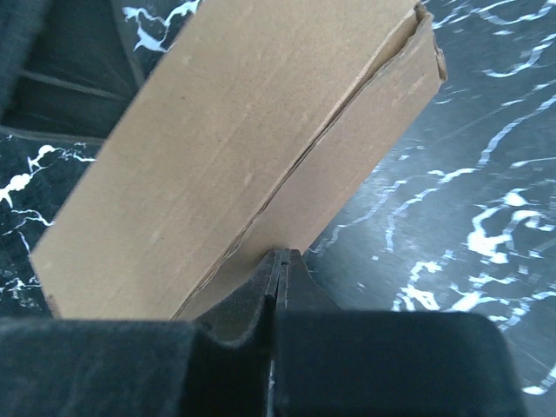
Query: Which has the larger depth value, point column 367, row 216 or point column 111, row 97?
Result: point column 367, row 216
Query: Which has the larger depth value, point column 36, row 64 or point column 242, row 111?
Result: point column 36, row 64
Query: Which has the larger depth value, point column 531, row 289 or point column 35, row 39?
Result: point column 531, row 289
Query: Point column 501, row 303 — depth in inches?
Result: 8.2
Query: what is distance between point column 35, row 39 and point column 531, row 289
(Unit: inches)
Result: 10.3
